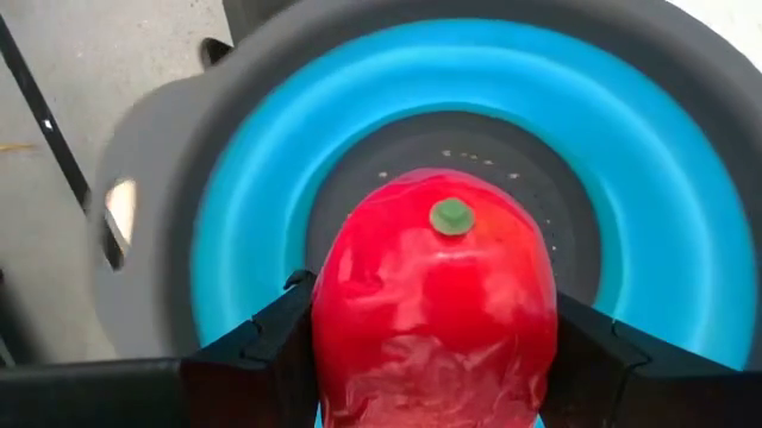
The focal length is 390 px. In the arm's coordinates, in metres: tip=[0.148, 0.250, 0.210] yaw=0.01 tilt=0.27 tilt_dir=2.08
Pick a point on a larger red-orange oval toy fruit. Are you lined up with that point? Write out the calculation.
Larger red-orange oval toy fruit: pixel (435, 302)
Where the gripper would land: (419, 284)
Error right in the image ≈ 0.005 m
Error up in the image ≈ 0.008 m (as if seen from straight overhead; perspective puts the point's pixel below the landing spot)
Image right, in the arm's axes = (cos(yaw), sin(yaw)) = (cos(0.01), sin(0.01)) = (1.000, 0.010)
Image up, in the arm's axes = (-sin(yaw), cos(yaw)) = (-0.010, 1.000)
Move = error right * image right + error up * image up = 0.005 * (1.000, 0.010) + 0.008 * (-0.010, 1.000) = (0.005, 0.008) m
New position = tip + move = (0.148, 0.250) + (0.005, 0.008) = (0.153, 0.258) m
Length of the move = sqrt(0.005^2 + 0.008^2) = 0.009 m
Lined up (within 0.02 m)? 0.009 < 0.02, so yes
